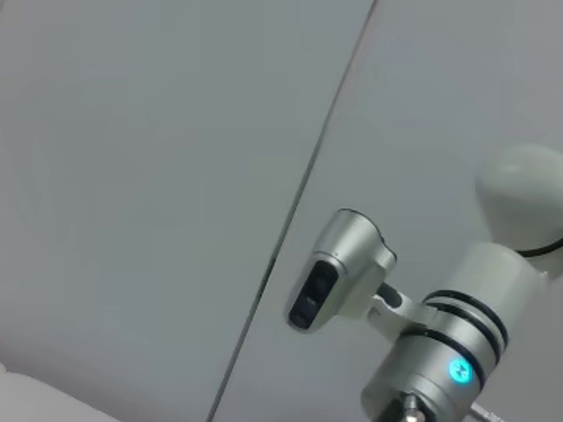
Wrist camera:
### Using depth, how far is pixel (433, 8) from the grey panelled wall at (91, 61)? Measure in centimeters. A rough figure will do. Don't use digits.
thirty-five centimetres

### Estimate depth: pixel (72, 355). Measure in centimeters. A rough figure will do. Don't use digits.
ninety-seven centimetres

### Need depth of the grey panelled wall at (91, 61) from the camera. Measure in centimeters. A rough figure will do. Don't use digits.
ninety-eight centimetres

